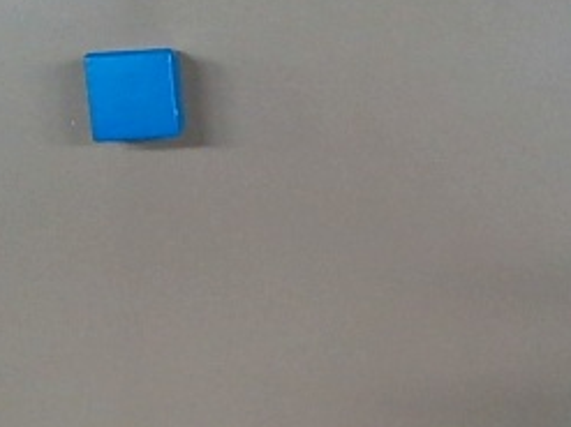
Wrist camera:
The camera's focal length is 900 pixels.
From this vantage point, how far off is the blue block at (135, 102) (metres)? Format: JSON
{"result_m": 0.516}
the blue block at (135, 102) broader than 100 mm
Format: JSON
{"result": false}
